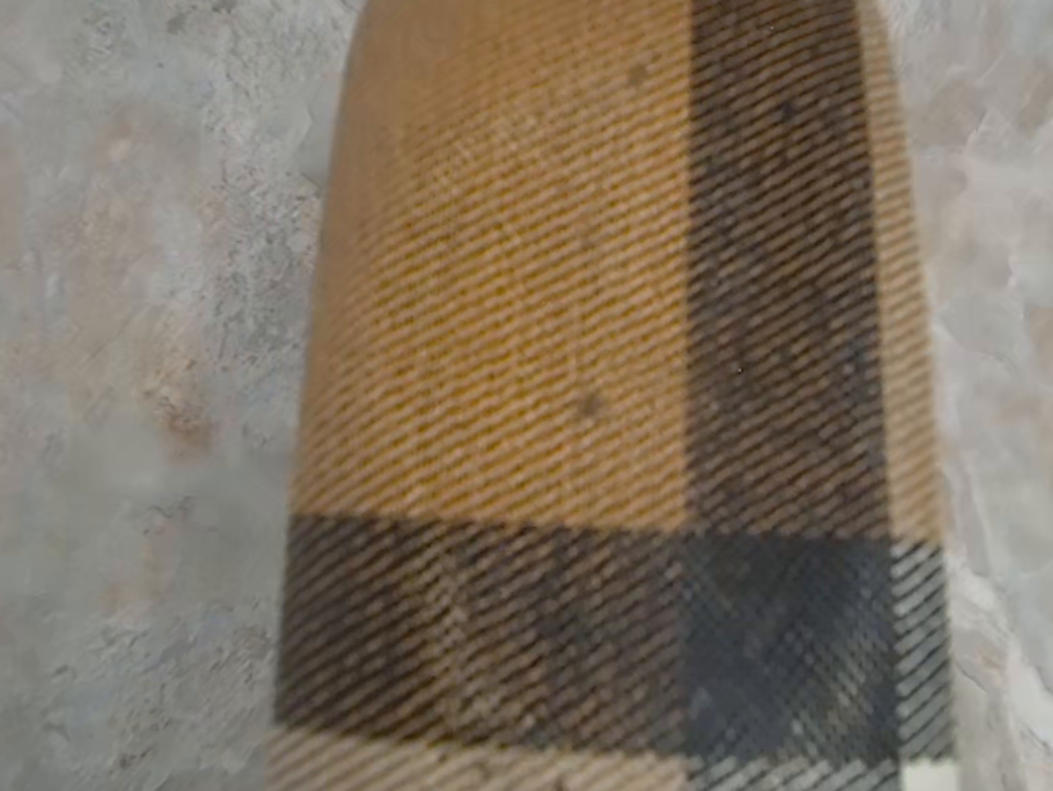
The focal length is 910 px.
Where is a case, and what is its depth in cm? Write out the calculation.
Location: (617, 360)
Edge pixels: (291, 504), (939, 504)
Size in pixels = 939 − 291 = 648 px
Real size ≈ 5.8 cm
Depth = focal length × real size / size in pixels = 910 × 5.8 / 648 = 8.1 cm
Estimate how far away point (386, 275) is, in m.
0.084
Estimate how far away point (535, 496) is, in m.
0.077
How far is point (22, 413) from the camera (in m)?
0.207
